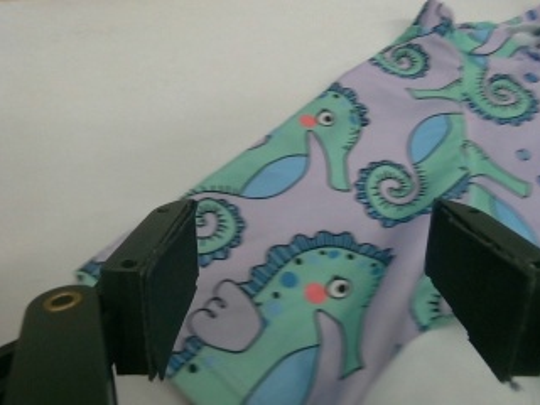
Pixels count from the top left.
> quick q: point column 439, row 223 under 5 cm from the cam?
no
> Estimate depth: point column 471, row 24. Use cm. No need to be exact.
It's roughly 25 cm from the lens.
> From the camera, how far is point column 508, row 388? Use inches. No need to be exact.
Estimated at 5 in.
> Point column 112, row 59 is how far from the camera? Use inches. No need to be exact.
8 in, roughly.
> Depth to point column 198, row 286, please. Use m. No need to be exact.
Close to 0.13 m.
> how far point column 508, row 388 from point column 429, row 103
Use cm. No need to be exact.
I get 14 cm.
